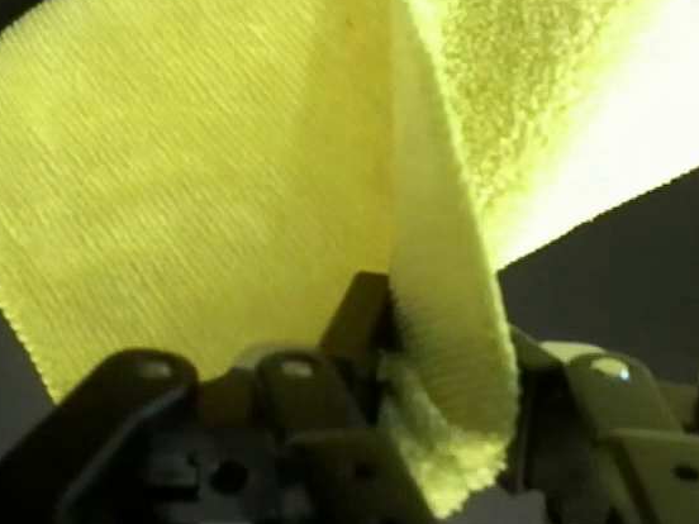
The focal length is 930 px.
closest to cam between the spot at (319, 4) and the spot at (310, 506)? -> the spot at (310, 506)
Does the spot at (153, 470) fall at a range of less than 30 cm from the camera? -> yes
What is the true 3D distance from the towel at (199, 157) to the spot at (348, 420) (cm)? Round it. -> approx. 9 cm
